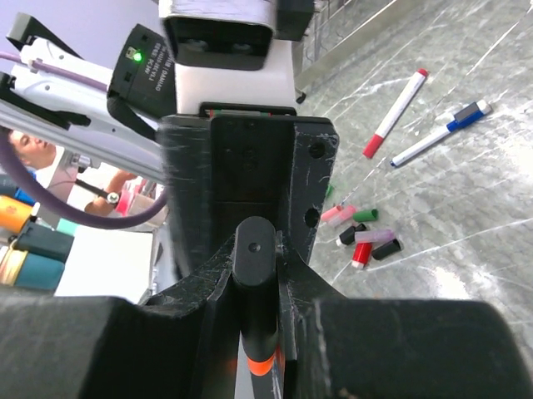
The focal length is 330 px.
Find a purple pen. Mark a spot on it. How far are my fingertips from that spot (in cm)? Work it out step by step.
Where the fingertips would meet: pixel (260, 238), depth ~ 14.9 cm
Purple pen: pixel (378, 236), depth ~ 35.4 cm
Forward = object depth - fingertip depth = 35.4 - 14.9 = 20.5 cm
Right of the fingertips ~ 12.0 cm
Down from the fingertips ~ 2.4 cm
Distance = sqrt(forward**2 + right**2 + down**2) = sqrt(20.5**2 + 12.0**2 + 2.4**2) = 23.9 cm
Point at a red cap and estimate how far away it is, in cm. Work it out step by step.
Location: (376, 140)
Edge pixels: (365, 156), (379, 136)
Size in the image = sqrt((379 - 365)**2 + (156 - 136)**2) = 24 px
True size ~ 3.1 cm
Depth = focal length * true size / size in the image = 330 * 3.1 / 24 = 42.6 cm
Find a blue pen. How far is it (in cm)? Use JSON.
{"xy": [470, 114], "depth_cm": 31.7}
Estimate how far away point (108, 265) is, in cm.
137.8
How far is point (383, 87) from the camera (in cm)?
45.2
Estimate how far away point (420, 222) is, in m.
0.333
